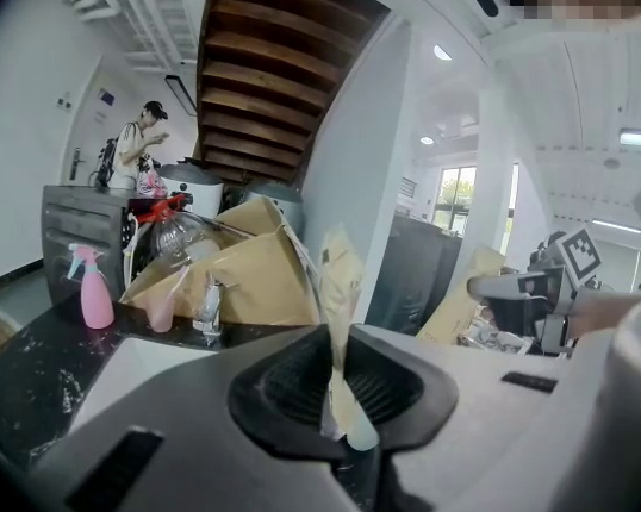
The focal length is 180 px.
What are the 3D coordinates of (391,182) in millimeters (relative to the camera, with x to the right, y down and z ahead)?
(347, -361, 796)

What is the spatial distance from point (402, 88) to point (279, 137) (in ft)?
4.833

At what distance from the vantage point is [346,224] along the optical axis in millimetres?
1137

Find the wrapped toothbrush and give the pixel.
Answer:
(340, 294)

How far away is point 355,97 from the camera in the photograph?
125.7cm

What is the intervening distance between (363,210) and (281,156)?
165.1 centimetres

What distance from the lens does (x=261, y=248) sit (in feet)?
1.473

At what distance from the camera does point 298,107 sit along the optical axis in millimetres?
1484

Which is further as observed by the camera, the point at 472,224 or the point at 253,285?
the point at 472,224

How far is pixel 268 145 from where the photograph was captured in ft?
6.394

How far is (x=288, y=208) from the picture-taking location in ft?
4.833

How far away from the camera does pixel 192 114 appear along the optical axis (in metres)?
2.123

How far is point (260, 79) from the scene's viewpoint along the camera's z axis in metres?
1.126

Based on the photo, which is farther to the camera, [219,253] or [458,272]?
[458,272]

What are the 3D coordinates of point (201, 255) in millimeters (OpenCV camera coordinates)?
(-491, 5, 684)

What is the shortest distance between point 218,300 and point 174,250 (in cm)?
35.0

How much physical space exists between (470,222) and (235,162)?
2.631 metres
